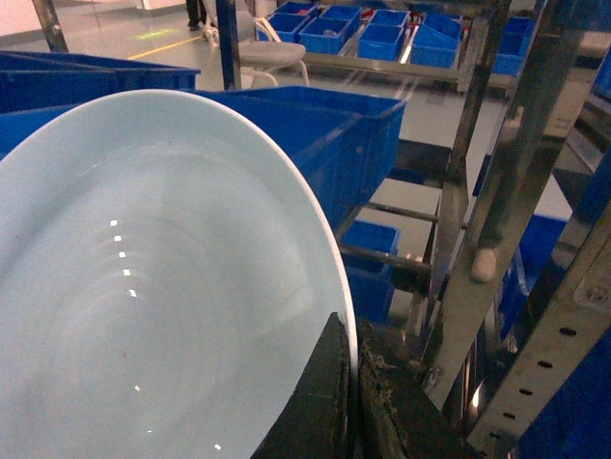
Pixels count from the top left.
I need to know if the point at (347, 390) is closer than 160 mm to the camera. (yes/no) Yes
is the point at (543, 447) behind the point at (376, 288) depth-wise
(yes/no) No
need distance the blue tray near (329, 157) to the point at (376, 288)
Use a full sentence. The Euclidean distance from the blue tray near (329, 157) to the point at (376, 288) measures 531 mm.
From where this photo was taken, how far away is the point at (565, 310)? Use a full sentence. Measured from the camera, the point at (565, 310) is 339 mm away.
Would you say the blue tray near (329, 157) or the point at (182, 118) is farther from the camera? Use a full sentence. Of the pair the blue tray near (329, 157) and the point at (182, 118), the one farther out is the blue tray near (329, 157).
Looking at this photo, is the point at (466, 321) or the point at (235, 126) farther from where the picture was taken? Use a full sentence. Given the point at (466, 321) and the point at (235, 126), the farther one from the lens is the point at (466, 321).
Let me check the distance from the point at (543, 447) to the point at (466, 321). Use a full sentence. A string stretched from the point at (543, 447) to the point at (466, 321) would measure 352 mm.
